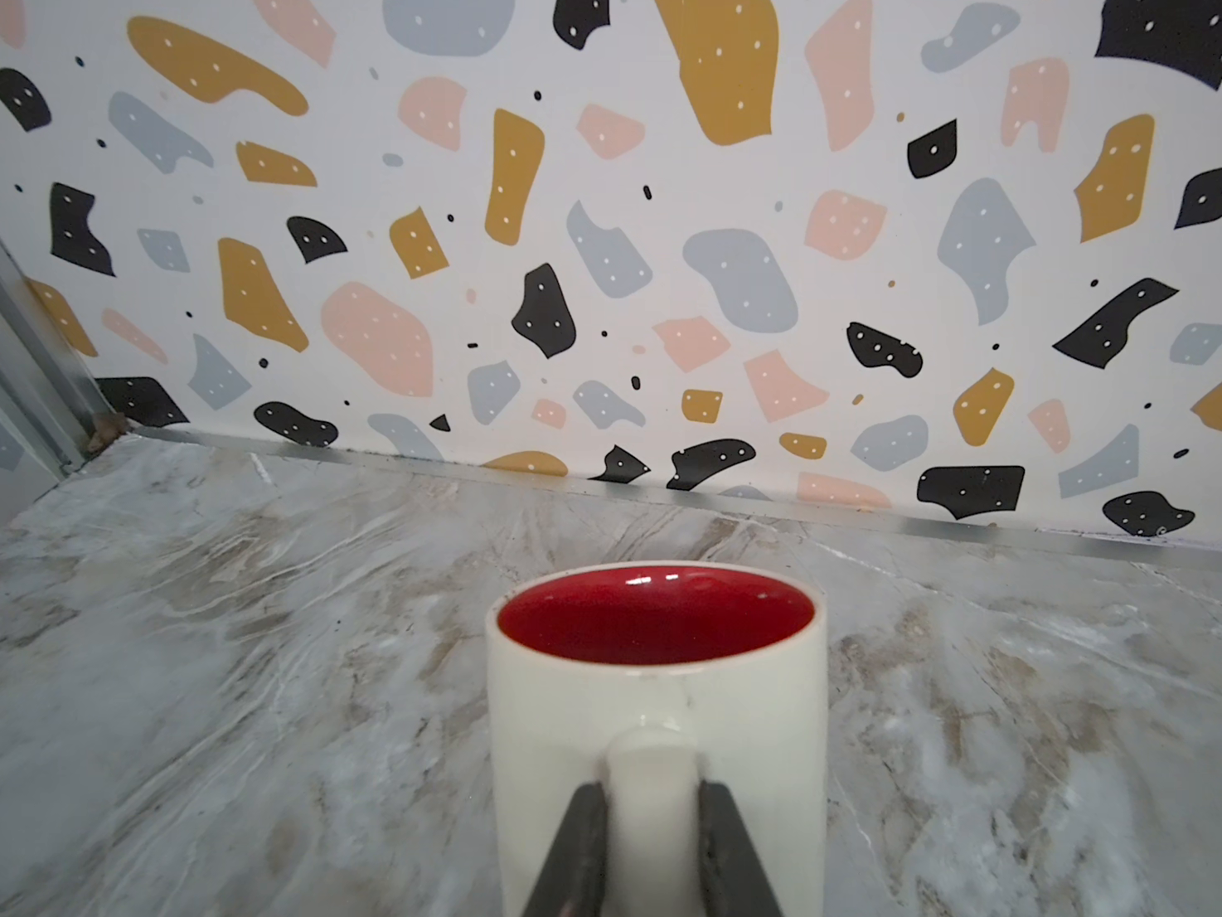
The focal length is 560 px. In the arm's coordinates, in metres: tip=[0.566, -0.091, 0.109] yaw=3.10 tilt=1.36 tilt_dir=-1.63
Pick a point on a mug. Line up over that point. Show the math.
Mug: pixel (663, 697)
Spot straight below the gripper: (663, 814)
Offset right in the picture: about -0.001 m
Offset up in the picture: about 0.011 m
Picture right, in the arm's axes = (cos(yaw), sin(yaw)) = (cos(3.10), sin(3.10)) = (-0.999, 0.042)
Picture up, in the arm's axes = (-sin(yaw), cos(yaw)) = (-0.042, -0.999)
Move = offset right * picture right + offset up * picture up = -0.001 * (-0.999, 0.042) + 0.011 * (-0.042, -0.999) = (0.001, -0.011) m
Goal = tip + move = (0.566, -0.091) + (0.001, -0.011) = (0.567, -0.102) m
Distance to move = sqrt(0.001^2 + (-0.011)^2) = 0.011 m
Already lined up (within 0.02 m)? 0.011 < 0.02, so yes
